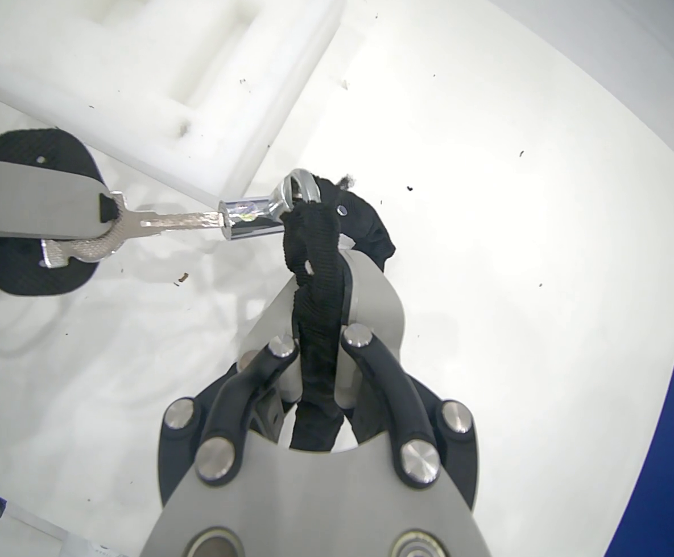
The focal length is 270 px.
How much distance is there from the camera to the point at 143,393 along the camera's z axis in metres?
0.19

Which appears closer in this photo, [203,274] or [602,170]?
[203,274]

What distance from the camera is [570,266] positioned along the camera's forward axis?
268 millimetres

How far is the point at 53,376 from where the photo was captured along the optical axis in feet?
0.59

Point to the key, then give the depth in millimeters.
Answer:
[162, 220], 104 millimeters

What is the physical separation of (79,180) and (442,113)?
10.67 inches

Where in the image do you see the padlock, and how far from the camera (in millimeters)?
(249, 217), 118 millimeters

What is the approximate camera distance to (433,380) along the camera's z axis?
236mm

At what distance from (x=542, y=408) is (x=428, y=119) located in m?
0.29

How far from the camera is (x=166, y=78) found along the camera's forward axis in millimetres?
169

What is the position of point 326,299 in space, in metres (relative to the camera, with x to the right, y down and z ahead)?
(-0.004, 0.007, 0.090)

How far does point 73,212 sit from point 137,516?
0.23 m

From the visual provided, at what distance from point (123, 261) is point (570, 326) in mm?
402

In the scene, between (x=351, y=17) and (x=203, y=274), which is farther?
(x=351, y=17)

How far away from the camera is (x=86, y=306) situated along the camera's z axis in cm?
18.6

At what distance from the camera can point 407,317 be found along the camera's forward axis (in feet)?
0.76

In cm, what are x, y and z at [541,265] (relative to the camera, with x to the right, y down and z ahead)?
(19.7, -1.3, 26.1)

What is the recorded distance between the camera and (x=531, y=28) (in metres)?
0.27

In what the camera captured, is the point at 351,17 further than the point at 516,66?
No
